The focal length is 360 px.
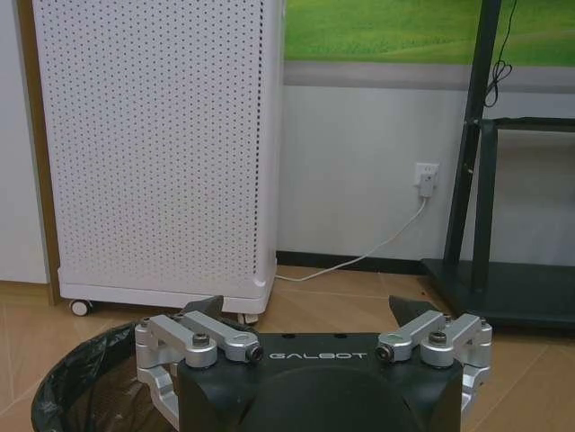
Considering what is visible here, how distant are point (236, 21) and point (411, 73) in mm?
720

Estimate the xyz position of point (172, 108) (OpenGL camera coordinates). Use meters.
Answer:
(-0.269, 0.262, -0.815)

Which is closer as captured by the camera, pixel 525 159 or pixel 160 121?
pixel 160 121

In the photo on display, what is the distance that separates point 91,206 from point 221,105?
0.421 metres

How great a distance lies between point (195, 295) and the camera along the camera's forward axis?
0.905 metres

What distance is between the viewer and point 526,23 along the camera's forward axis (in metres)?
1.161

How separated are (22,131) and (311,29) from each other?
933 millimetres

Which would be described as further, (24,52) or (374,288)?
(374,288)

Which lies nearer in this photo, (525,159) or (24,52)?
(24,52)

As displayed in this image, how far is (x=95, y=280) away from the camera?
3.053 ft

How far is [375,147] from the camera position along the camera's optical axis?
4.253 ft

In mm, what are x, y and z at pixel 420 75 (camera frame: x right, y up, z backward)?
(460, 511, -1227)

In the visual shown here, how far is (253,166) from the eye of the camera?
0.831m

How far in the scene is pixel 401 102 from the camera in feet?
4.109

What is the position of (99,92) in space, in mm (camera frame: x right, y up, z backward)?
(-445, 303, -821)

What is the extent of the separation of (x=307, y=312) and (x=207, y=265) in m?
0.347

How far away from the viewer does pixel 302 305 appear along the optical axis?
110.1cm

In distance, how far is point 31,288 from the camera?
1.000 m

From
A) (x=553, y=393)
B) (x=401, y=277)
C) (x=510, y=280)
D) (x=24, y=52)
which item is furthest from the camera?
(x=401, y=277)

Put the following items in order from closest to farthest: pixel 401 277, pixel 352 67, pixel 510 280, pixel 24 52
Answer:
pixel 24 52 < pixel 510 280 < pixel 352 67 < pixel 401 277

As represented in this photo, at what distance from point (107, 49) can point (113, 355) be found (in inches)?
27.27

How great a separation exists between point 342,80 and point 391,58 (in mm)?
179

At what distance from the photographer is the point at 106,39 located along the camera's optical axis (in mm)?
793
